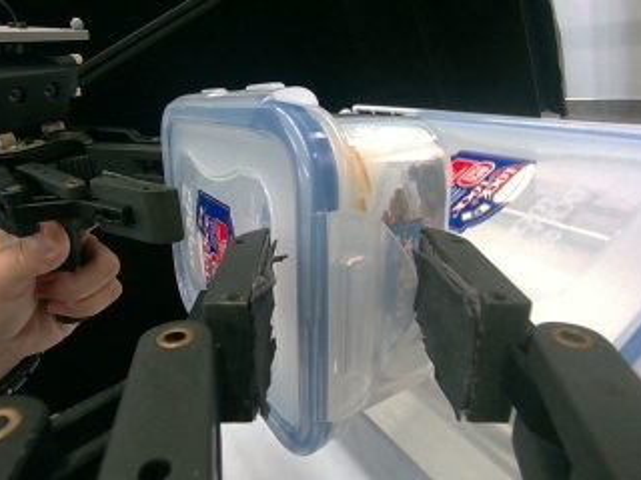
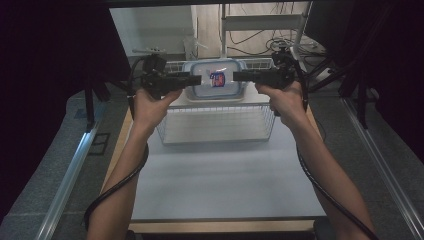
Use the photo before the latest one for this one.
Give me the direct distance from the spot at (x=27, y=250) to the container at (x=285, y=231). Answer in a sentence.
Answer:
It's about 153 mm.
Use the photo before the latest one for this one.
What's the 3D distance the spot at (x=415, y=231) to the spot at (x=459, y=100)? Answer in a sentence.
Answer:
The distance is about 1484 mm.
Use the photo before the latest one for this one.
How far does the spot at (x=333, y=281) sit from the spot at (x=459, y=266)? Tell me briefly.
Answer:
Looks like 26 mm.
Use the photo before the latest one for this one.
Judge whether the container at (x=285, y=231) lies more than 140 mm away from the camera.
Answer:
no
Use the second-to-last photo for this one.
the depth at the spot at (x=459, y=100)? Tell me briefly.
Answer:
1446 mm.
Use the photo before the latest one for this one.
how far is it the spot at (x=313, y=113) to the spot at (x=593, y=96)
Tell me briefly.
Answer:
Best guess: 1996 mm.
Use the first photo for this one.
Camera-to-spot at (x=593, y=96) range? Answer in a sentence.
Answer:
That's 1704 mm.
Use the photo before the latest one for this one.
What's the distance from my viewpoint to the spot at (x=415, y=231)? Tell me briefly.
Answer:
103 mm from the camera.
